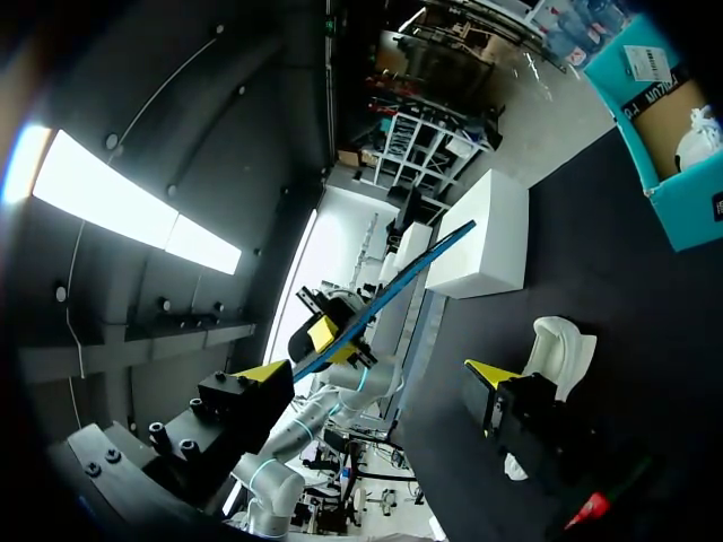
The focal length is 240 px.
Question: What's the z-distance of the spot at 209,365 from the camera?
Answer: 135in

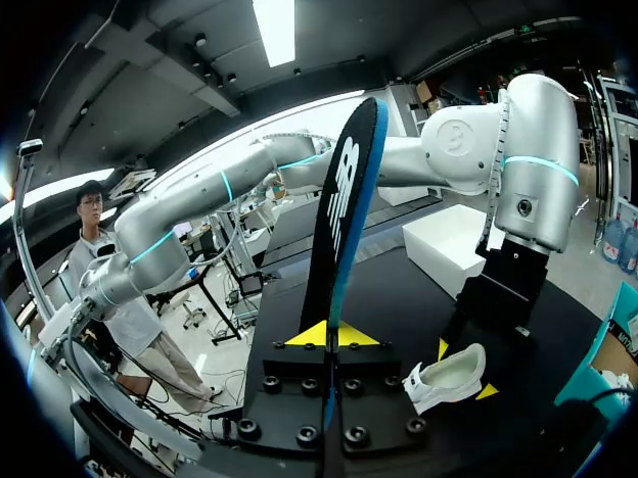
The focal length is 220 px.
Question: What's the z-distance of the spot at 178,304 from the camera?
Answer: 89in

